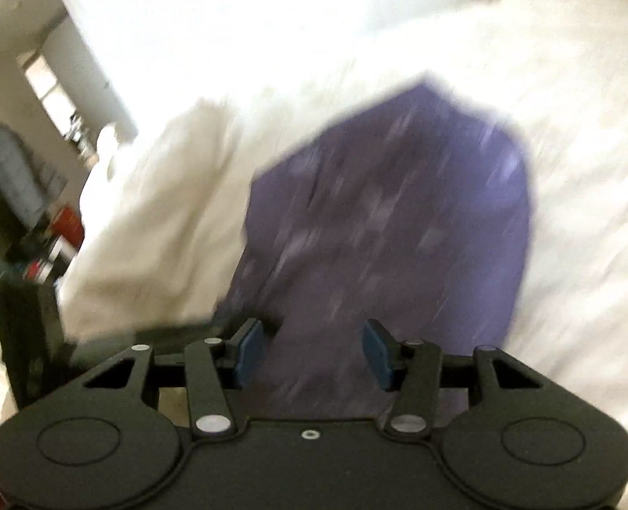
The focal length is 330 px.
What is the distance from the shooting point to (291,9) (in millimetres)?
1165

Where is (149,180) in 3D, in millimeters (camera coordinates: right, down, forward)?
(-245, -112, 442)

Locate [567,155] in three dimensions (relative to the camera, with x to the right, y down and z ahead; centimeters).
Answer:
(30.3, -11.9, 29.7)

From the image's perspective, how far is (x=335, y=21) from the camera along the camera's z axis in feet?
4.07

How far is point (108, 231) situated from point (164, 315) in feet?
0.46

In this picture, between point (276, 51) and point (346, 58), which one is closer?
point (346, 58)

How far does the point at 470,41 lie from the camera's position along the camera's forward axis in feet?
1.95

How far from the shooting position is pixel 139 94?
1464 millimetres

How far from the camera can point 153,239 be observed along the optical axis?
0.39m

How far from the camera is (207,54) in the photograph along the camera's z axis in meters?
1.26

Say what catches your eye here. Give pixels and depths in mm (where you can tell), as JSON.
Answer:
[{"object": "hanging grey coat", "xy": [3, 164]}, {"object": "bunched white duvet", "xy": [154, 226], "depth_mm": 399}]

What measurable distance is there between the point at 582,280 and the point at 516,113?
0.30m

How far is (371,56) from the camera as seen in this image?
665 millimetres

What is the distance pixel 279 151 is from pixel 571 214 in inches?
16.14

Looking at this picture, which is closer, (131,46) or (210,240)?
(210,240)

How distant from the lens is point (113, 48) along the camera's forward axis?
4.104 feet

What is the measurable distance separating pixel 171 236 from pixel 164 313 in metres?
0.11

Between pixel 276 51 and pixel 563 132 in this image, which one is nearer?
pixel 563 132
